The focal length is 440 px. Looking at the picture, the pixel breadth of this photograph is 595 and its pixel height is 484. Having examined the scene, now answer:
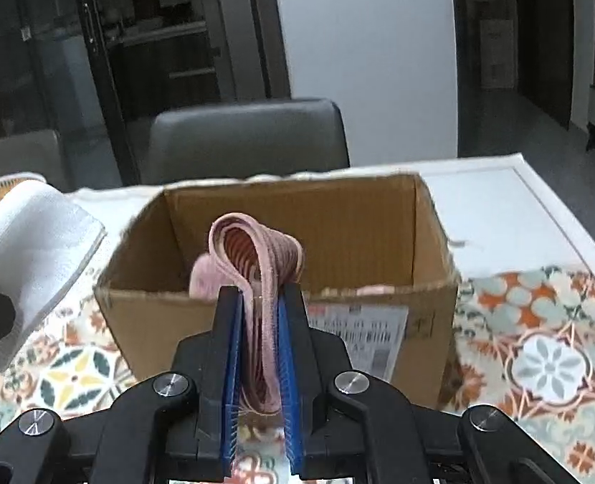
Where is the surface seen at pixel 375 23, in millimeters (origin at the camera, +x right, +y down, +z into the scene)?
(266, -697, 1293)

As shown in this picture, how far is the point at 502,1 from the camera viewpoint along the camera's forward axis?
289.5 cm

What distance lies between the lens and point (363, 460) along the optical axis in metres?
0.071

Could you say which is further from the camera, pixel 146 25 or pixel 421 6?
pixel 146 25

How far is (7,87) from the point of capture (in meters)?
1.603

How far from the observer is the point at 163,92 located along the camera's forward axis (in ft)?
11.026

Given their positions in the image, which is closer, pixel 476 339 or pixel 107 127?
pixel 476 339

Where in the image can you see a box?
(155,333)

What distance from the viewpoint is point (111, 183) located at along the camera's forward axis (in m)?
1.853

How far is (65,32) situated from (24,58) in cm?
26.3

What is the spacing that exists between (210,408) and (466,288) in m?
0.418

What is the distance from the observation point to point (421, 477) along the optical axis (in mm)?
60

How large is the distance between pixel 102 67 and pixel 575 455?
180.2 cm

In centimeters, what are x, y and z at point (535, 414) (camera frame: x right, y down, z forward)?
(19.7, 14.7, 30.7)

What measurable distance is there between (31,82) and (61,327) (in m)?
1.628

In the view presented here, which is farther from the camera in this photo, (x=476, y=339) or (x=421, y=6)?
(x=421, y=6)

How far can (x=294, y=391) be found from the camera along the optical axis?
0.268 feet

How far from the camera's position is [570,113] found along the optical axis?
2.379 m
